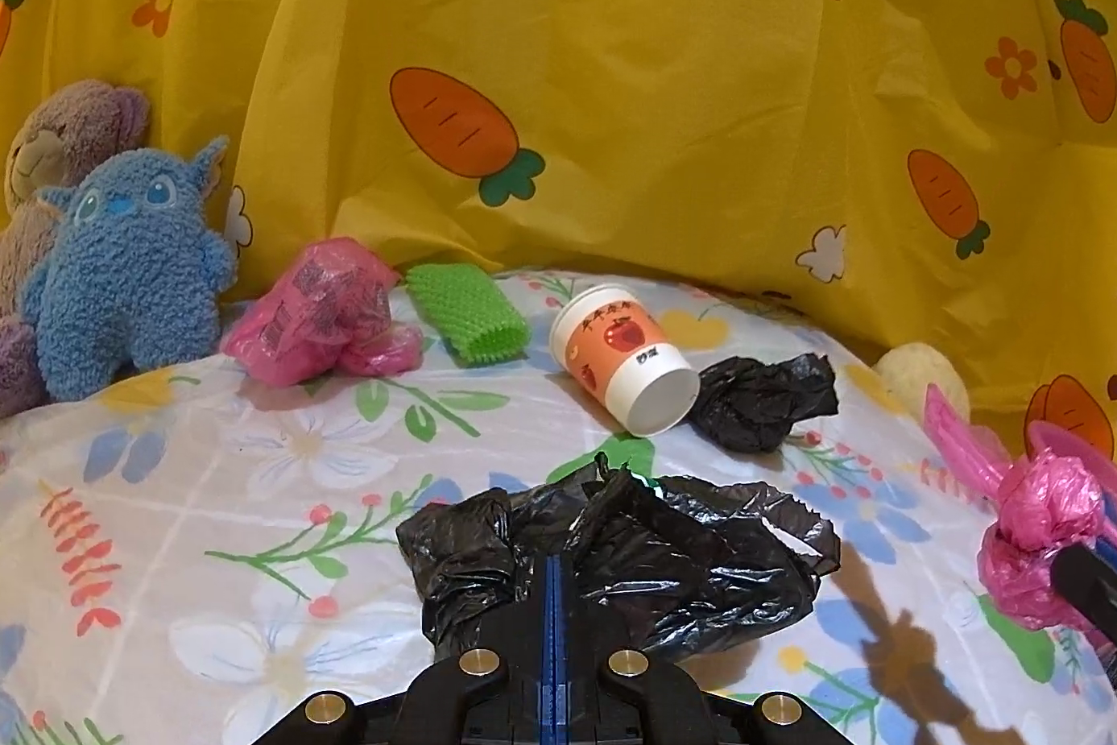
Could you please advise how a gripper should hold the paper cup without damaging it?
Gently, to avoid crushing it.

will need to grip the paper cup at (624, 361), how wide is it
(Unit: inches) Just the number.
2.3

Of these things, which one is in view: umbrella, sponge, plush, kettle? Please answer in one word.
Plush

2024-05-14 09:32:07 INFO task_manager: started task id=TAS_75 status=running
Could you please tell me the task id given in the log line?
The task id is TAS_75.

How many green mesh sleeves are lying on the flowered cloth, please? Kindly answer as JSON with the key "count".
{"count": 1}

